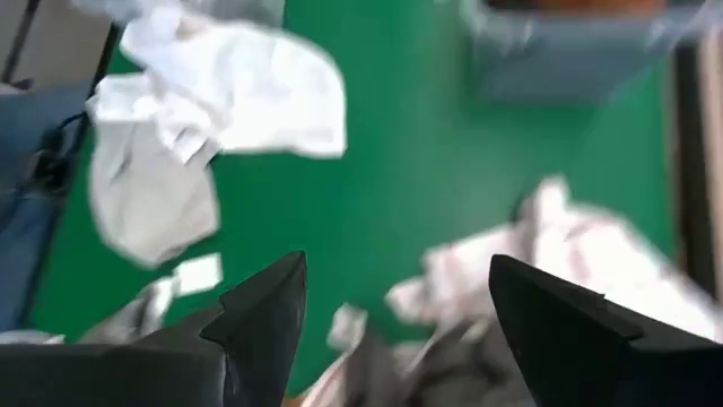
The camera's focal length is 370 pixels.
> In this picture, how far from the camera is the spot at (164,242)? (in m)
Estimated at 0.434 m.
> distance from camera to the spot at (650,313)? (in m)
The spot at (650,313) sits about 0.302 m away.
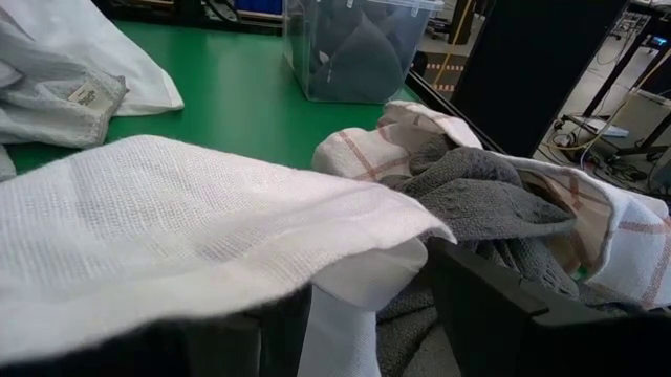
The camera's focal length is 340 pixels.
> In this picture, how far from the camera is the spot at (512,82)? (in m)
Estimated at 2.123 m.
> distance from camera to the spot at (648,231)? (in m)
The spot at (648,231) sits about 0.219 m away.
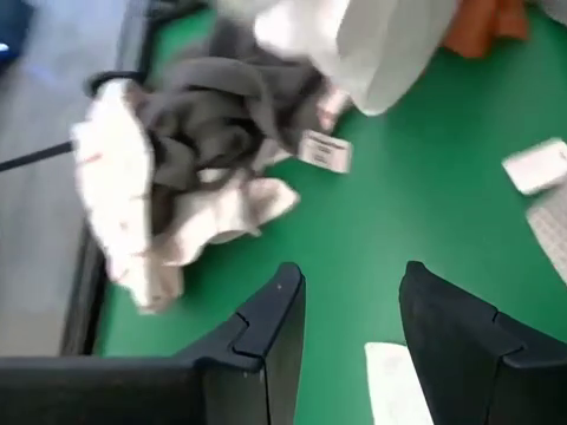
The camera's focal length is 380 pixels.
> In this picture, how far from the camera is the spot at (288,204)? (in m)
Estimated at 0.405 m.
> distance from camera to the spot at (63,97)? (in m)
The spot at (63,97) sits about 2.583 m away.
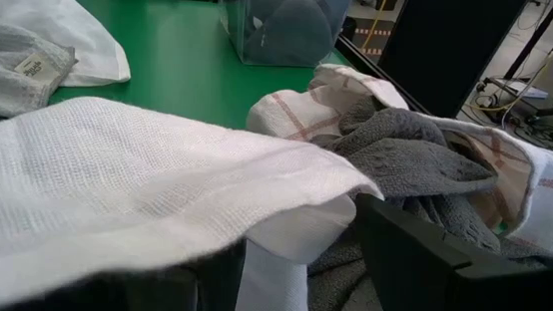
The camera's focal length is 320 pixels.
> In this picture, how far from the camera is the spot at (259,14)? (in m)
Estimated at 0.436 m.
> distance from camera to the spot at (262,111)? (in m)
The spot at (262,111) sits about 0.310 m away.
